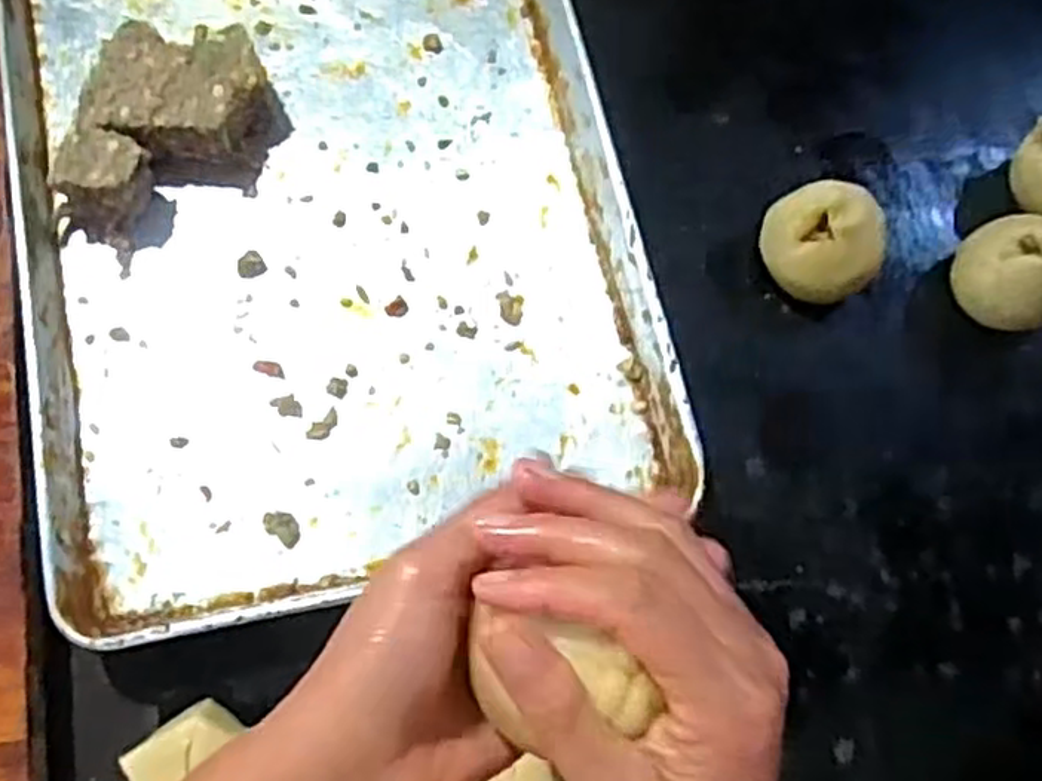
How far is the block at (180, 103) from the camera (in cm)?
67.6
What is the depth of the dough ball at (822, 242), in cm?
62.6
